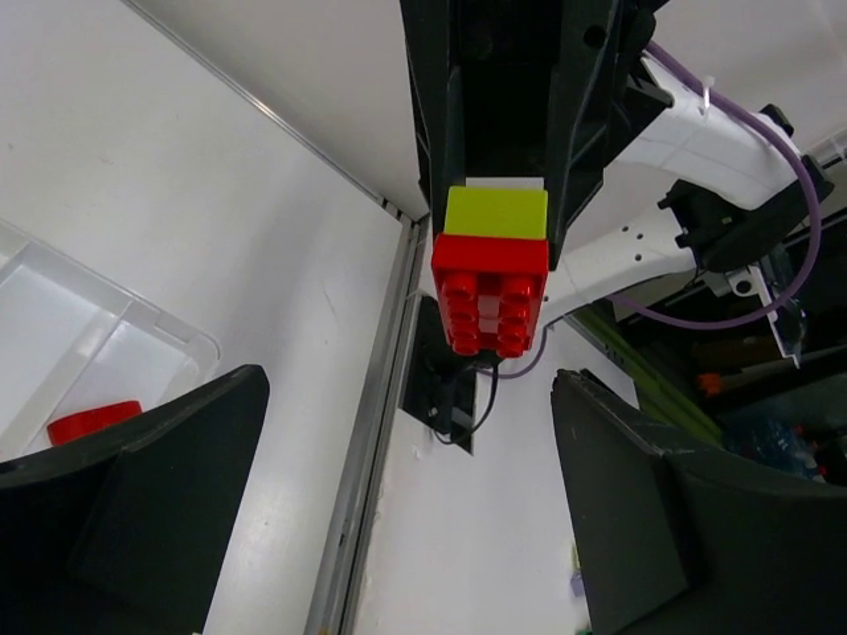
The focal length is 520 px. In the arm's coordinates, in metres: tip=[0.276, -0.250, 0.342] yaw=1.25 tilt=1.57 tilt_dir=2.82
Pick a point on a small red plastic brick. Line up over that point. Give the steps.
Small red plastic brick: at (81, 423)
Going straight down, the gripper lands at: (100, 583)
Offset right in the image ~ -0.052 m
Offset up in the image ~ 0.092 m
Image right, in the arm's axes = (cos(yaw), sin(yaw)) = (cos(1.25), sin(1.25)) = (0.315, 0.949)
Image up, in the arm's axes = (-sin(yaw), cos(yaw)) = (-0.949, 0.315)
Move = offset right * image right + offset up * image up = -0.052 * (0.315, 0.949) + 0.092 * (-0.949, 0.315) = (-0.104, -0.020) m
Goal = tip + move = (0.276, -0.250) + (-0.104, -0.020) = (0.172, -0.270) m
Distance to move = sqrt((-0.104)**2 + (-0.020)**2) = 0.106 m
Already lined up (within 0.02 m)? 0.106 >= 0.02, so no
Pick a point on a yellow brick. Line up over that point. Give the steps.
Yellow brick: at (478, 211)
Going straight down, the gripper lands at: (100, 583)
Offset right in the image ~ 0.004 m
Offset up in the image ~ 0.050 m
Image right, in the arm's axes = (cos(yaw), sin(yaw)) = (cos(1.25), sin(1.25)) = (0.315, 0.949)
Image up, in the arm's axes = (-sin(yaw), cos(yaw)) = (-0.949, 0.315)
Move = offset right * image right + offset up * image up = 0.004 * (0.315, 0.949) + 0.050 * (-0.949, 0.315) = (-0.046, 0.020) m
Goal = tip + move = (0.276, -0.250) + (-0.046, 0.020) = (0.230, -0.230) m
Distance to move = sqrt((-0.046)**2 + 0.020**2) = 0.050 m
Already lined up (within 0.02 m)? 0.050 >= 0.02, so no
